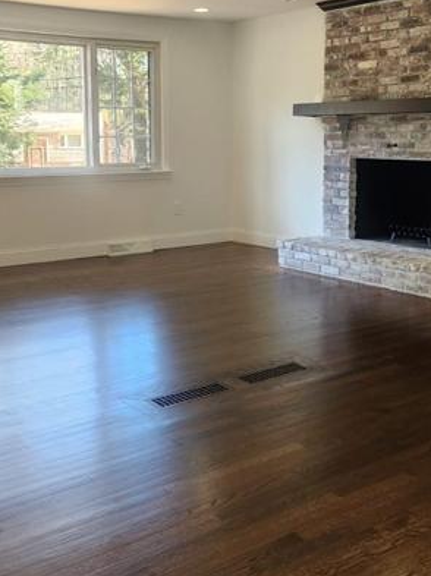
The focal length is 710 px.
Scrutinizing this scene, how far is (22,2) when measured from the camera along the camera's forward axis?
6.41 metres

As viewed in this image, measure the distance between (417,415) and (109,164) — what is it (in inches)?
194

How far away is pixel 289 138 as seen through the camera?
735 cm

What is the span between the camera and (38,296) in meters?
5.58

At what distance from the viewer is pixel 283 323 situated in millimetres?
4746

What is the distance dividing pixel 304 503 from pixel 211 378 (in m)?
1.30

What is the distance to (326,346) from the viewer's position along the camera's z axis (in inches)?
167

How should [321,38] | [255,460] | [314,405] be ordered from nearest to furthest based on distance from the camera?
[255,460], [314,405], [321,38]

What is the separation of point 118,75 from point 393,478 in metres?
5.68

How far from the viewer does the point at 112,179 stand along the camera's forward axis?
287 inches

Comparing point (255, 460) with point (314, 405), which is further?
point (314, 405)

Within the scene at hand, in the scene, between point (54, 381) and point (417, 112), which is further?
point (417, 112)

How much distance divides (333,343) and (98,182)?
3.77m

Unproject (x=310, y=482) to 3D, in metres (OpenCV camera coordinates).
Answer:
(0.34, 0.70, 2.63)

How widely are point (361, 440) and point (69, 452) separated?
1.18 meters

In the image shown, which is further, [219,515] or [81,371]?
[81,371]

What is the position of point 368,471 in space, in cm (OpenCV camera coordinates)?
(57, 68, 271)

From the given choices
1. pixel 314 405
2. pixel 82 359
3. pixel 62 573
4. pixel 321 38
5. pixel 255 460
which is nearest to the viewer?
pixel 62 573

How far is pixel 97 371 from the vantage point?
385cm

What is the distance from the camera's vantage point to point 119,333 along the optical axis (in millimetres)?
4554

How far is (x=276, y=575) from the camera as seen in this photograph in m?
2.10

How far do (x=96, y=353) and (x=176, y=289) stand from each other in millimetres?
1711

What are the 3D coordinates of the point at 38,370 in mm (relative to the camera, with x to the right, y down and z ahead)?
(-943, 431, 3887)
